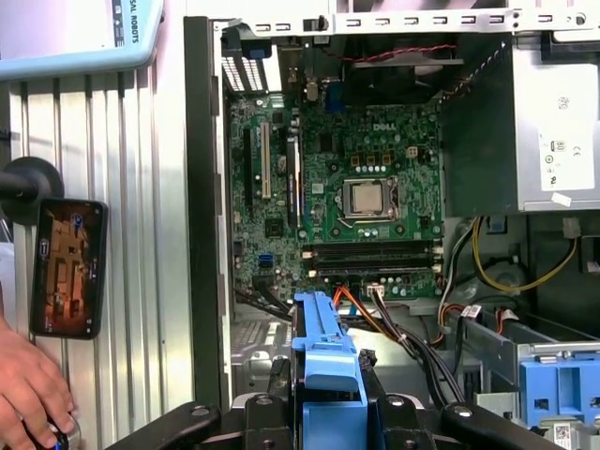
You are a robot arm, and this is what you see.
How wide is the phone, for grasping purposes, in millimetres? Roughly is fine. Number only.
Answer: 82
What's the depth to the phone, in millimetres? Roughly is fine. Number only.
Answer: 435
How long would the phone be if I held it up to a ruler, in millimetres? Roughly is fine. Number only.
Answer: 164
